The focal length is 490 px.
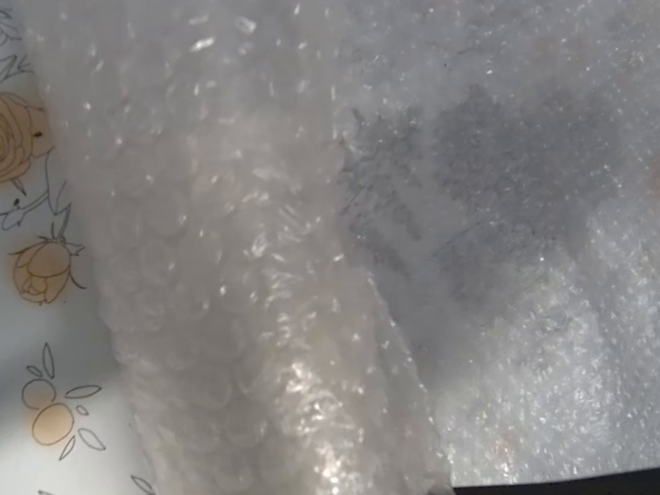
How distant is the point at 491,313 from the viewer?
25.6 cm

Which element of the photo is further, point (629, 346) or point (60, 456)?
point (629, 346)

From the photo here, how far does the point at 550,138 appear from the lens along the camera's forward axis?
29.2cm

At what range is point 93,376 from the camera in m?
0.138

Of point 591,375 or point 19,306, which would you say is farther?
point 591,375

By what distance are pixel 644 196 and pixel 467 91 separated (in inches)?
5.72

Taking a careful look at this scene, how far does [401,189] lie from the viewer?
227 mm

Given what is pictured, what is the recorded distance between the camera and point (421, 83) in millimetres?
240

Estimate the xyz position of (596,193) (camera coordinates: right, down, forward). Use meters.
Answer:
(0.132, -0.024, 0.314)

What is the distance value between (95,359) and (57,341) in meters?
0.013

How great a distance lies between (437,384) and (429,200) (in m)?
0.075

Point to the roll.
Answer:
[242,320]

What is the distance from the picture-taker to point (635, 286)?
0.331 metres

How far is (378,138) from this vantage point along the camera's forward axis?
0.727 feet

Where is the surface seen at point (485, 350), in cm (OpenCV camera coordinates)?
(6.7, 4.6, 25.2)

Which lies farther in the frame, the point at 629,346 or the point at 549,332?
the point at 629,346

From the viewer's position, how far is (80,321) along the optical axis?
0.450 ft

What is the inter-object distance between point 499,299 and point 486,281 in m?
0.012
